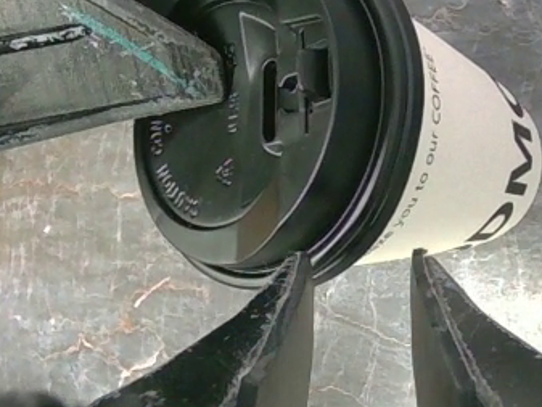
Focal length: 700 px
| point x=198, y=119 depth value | 18.5 cm |
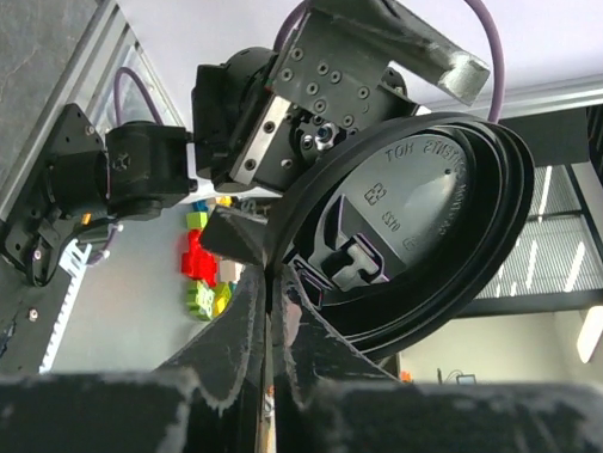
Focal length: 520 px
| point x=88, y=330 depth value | 55.2 cm |
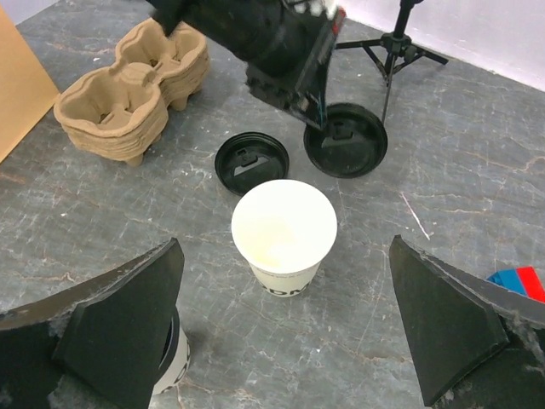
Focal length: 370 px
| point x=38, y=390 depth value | 6.7 cm |
